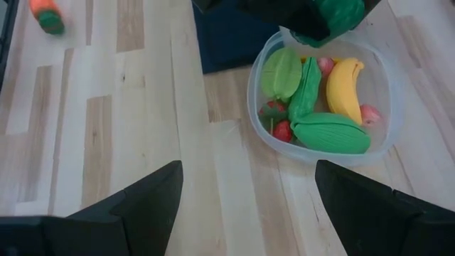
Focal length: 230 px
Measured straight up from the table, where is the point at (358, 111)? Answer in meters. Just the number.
0.033
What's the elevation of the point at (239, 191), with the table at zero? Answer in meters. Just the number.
0.000
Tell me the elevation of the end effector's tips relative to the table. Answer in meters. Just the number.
0.187
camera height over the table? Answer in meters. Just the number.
0.297
